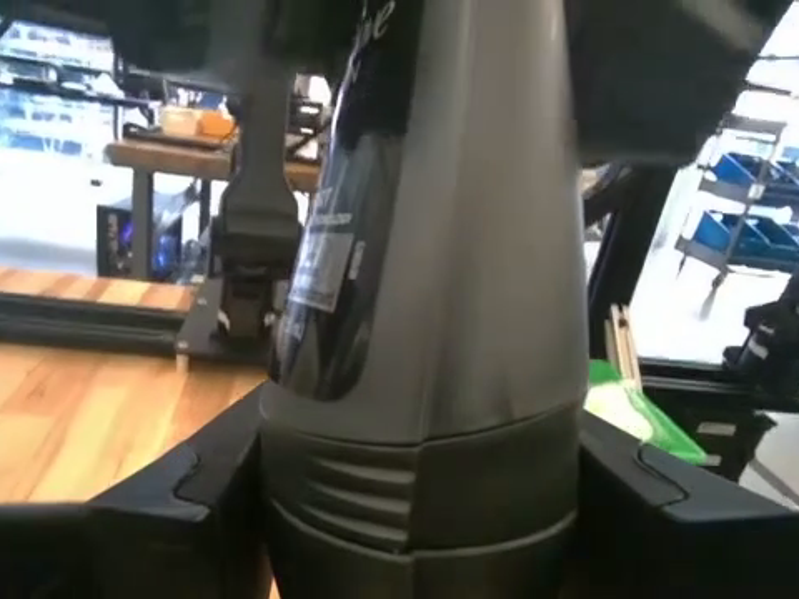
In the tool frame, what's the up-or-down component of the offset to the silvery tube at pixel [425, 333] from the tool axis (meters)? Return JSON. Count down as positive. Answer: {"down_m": -0.031}
